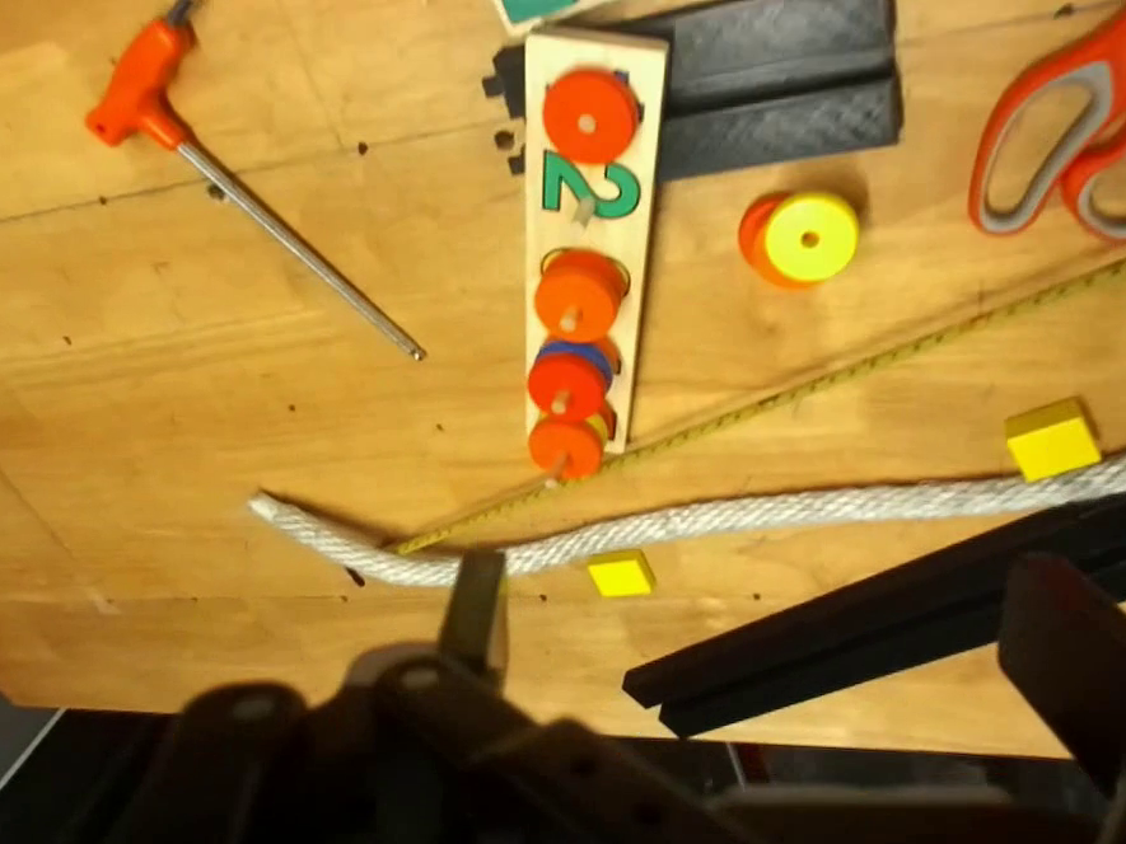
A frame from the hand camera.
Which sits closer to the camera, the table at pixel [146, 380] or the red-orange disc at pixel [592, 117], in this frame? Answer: the red-orange disc
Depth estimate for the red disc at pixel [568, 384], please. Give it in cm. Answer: about 42.5 cm
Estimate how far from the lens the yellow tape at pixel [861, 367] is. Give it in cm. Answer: about 42.8 cm
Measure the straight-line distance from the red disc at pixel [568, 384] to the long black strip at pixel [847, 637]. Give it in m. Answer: about 0.241 m
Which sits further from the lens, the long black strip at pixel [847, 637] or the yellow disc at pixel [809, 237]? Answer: the long black strip
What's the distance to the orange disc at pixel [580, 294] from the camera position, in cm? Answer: about 40.0 cm
